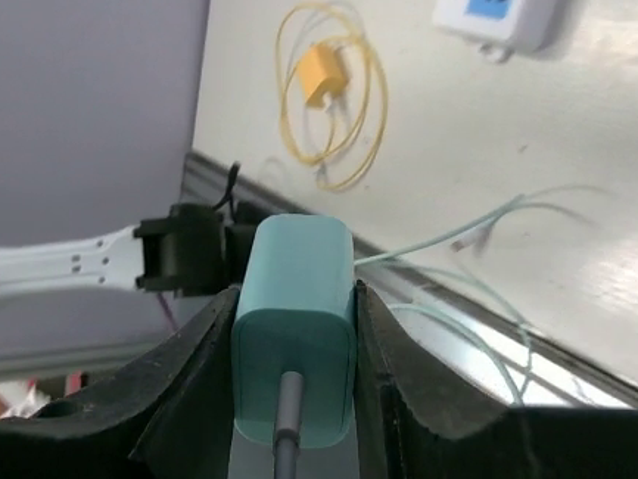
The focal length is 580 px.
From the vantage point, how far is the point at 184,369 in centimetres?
9.4

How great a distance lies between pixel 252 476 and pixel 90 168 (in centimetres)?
45.5

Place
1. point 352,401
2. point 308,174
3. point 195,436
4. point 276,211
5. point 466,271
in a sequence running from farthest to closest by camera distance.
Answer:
1. point 276,211
2. point 308,174
3. point 466,271
4. point 352,401
5. point 195,436

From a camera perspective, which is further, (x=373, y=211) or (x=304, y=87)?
(x=304, y=87)

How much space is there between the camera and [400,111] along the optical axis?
481mm

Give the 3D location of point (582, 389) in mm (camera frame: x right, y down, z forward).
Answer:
(159, 91, 348)

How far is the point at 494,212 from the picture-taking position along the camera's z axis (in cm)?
40.2

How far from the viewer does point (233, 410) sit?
0.139m

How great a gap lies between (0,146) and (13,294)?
0.263 meters

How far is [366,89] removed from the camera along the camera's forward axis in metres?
0.515

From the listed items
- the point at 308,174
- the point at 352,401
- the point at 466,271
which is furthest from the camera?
the point at 308,174

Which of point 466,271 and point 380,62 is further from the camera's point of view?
point 380,62

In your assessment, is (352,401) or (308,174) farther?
(308,174)

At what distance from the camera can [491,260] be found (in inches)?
15.93

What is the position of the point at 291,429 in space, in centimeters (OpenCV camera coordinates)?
(-0.6, 3.7, 11.4)

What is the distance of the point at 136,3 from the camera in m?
0.751

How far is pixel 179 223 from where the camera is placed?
53.0cm

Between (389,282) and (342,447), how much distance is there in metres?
0.169

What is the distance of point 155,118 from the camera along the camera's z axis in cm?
81.3

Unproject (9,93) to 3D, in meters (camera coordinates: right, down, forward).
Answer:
(-0.382, -0.180, 0.703)

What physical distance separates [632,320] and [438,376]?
284 mm

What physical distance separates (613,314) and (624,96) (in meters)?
0.125

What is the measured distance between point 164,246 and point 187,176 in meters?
0.342
